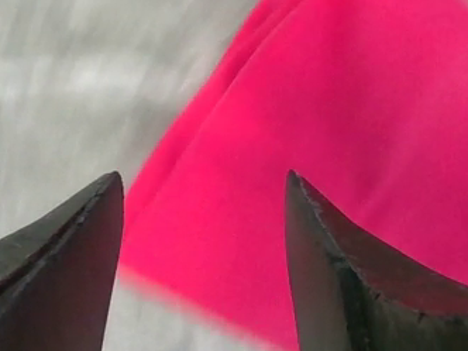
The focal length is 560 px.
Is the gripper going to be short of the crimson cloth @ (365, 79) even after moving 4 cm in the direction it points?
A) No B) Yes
B)
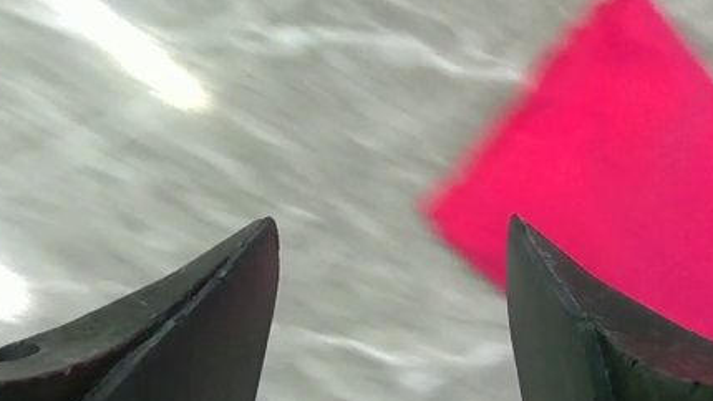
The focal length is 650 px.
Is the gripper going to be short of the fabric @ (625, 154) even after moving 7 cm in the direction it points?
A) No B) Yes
B)
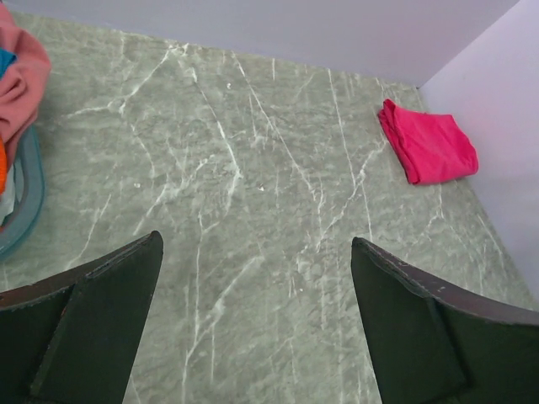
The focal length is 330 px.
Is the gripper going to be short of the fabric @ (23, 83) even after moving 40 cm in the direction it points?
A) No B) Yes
A)
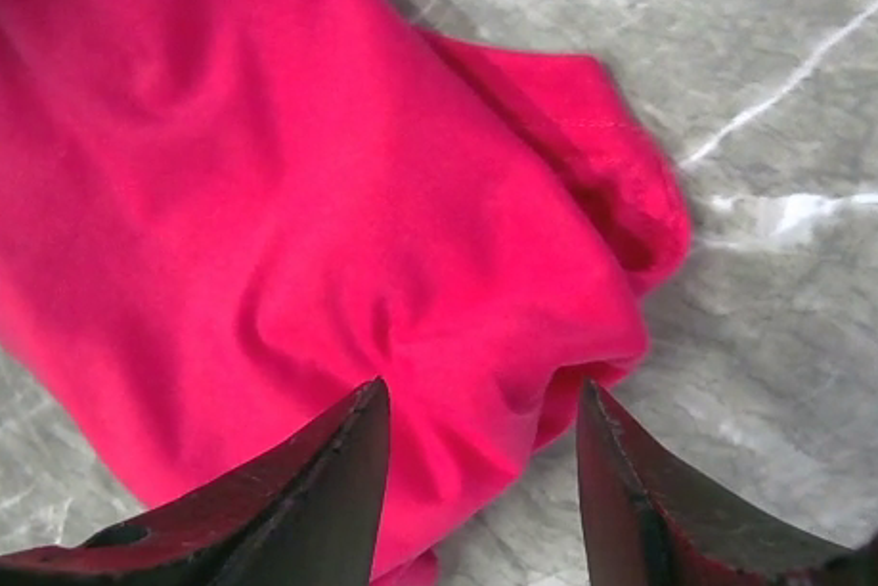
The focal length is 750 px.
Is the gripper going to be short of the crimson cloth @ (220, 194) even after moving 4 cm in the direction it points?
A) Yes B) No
A)
